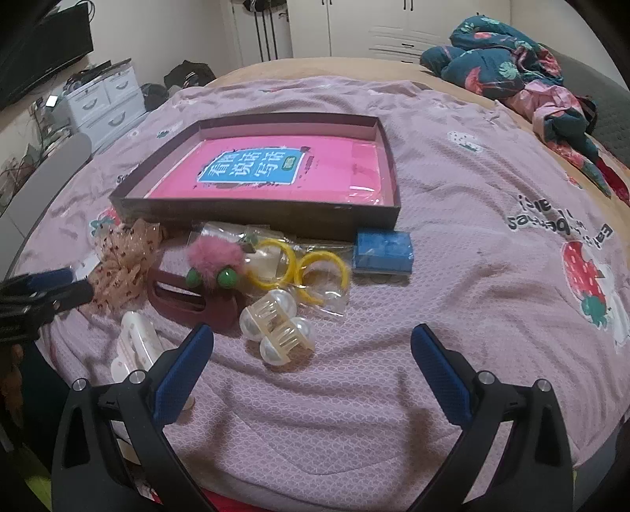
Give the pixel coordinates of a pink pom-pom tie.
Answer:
(214, 255)

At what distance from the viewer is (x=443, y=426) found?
102 millimetres

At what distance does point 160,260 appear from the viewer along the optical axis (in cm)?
19.9

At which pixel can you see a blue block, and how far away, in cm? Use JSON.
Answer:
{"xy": [381, 249], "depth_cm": 16.6}

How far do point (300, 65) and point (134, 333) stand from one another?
51.27 inches

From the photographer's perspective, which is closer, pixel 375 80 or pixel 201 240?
pixel 201 240

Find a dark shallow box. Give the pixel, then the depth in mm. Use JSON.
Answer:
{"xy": [252, 215], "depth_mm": 186}

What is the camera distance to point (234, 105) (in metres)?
0.453

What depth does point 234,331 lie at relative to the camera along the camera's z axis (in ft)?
0.506

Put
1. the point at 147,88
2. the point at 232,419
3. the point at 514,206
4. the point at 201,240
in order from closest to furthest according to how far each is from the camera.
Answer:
the point at 232,419
the point at 201,240
the point at 514,206
the point at 147,88

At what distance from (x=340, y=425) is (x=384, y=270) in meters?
0.108

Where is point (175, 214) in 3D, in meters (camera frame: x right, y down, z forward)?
(-0.128, -0.042, 0.197)

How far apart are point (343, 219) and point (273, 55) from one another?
343.8cm

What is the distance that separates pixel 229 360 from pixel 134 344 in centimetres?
7.0

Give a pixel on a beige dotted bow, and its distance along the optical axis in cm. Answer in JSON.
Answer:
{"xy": [121, 263], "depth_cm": 16.8}

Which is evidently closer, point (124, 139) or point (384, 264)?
point (384, 264)

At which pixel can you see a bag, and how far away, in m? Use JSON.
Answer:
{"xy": [298, 272], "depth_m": 0.165}

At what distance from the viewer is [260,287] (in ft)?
0.554

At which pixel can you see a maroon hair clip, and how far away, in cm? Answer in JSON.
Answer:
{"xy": [189, 303], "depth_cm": 16.3}

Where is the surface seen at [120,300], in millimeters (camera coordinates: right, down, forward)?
(-164, 35, 156)

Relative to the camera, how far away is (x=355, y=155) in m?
0.293

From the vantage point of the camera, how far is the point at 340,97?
0.391m

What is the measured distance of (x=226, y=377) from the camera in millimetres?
134
